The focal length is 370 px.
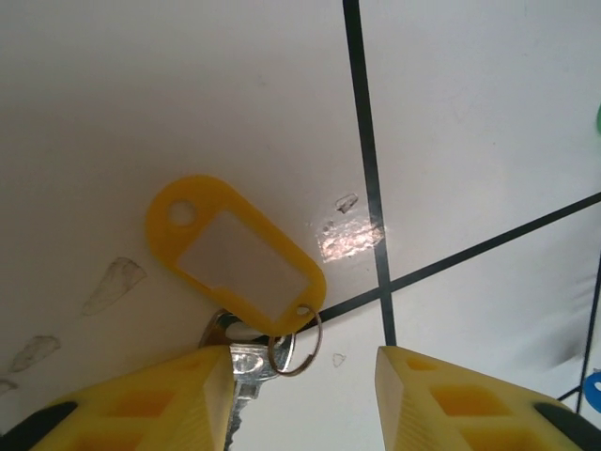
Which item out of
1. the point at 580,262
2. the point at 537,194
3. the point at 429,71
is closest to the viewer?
the point at 429,71

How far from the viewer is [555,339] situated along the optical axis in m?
0.154

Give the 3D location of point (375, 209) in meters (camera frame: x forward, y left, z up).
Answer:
(0.098, -0.020, 0.005)

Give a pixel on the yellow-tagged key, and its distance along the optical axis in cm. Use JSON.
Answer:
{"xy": [236, 255], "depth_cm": 8.4}

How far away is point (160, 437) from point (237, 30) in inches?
2.84

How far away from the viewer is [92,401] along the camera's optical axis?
65 mm

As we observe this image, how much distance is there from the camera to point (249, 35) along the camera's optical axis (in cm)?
7.3

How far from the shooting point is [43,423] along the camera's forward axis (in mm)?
58

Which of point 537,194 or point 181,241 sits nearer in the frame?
point 181,241

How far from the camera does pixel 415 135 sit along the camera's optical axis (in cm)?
9.5

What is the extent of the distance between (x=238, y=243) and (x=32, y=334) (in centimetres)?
4.6

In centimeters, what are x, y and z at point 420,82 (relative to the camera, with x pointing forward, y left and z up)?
(9.0, -3.0, 3.6)

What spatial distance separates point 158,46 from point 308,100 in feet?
0.104

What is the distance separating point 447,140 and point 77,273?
0.094 meters

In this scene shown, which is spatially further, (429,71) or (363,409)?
(363,409)

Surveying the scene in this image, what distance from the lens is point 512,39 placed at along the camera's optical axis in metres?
0.096

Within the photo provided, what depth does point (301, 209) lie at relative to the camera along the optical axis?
0.090 m

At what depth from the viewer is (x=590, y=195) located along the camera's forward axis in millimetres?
131
